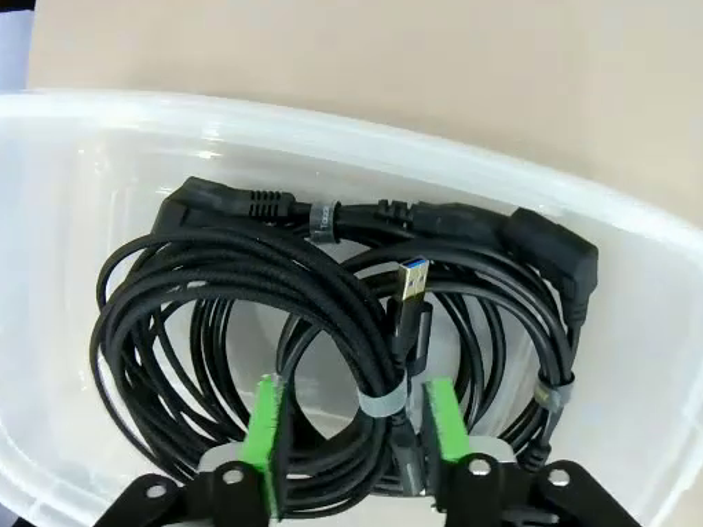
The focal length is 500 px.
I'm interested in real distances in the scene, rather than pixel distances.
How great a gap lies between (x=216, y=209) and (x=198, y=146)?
0.171 feet

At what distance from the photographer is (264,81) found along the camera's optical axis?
241 mm

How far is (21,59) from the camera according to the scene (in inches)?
45.79

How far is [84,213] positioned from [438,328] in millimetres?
210

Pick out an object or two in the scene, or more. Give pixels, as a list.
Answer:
- cables [333,340]

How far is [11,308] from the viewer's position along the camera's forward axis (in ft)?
0.74

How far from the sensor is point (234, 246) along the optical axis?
187 mm

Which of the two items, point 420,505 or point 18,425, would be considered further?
point 420,505

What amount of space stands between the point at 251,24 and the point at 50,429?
255mm

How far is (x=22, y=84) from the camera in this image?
1.18 metres

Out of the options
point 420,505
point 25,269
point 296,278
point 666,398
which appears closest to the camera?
point 296,278

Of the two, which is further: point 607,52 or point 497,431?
point 497,431

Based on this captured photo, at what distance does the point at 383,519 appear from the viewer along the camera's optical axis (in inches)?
11.81

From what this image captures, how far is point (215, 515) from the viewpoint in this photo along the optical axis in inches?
3.52

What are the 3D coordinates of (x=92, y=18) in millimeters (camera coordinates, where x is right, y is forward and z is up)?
(-152, 242, 145)

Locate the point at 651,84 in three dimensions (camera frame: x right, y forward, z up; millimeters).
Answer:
(152, 212, 93)

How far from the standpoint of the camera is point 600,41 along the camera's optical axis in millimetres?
211

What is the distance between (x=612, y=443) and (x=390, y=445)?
16.1cm
